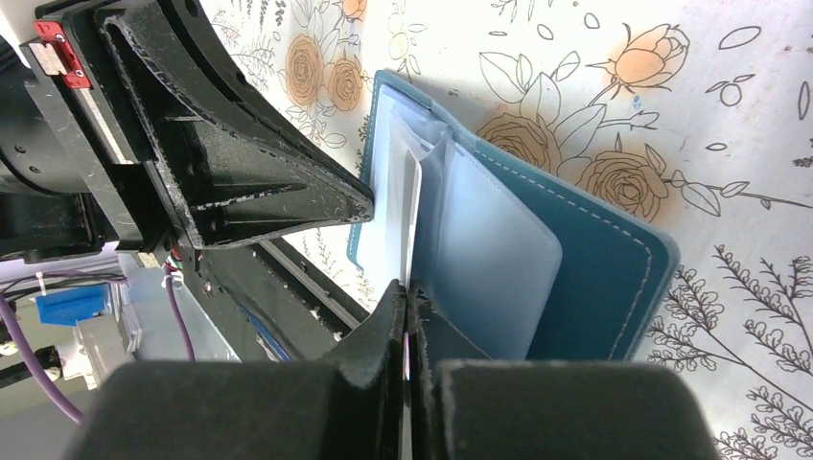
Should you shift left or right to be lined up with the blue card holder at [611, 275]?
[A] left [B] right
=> B
